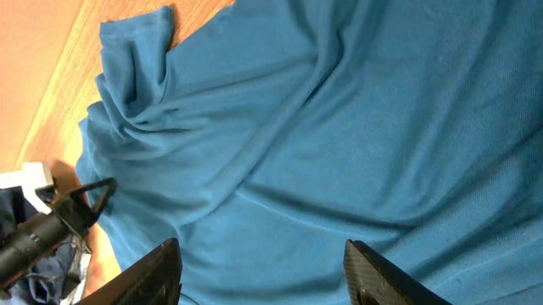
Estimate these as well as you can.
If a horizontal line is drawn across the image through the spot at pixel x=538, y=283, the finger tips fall above it.
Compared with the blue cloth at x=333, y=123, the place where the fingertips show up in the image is lower.
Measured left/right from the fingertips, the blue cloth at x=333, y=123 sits 6.3 cm to the right.
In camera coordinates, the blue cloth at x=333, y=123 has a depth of 27.6 cm.
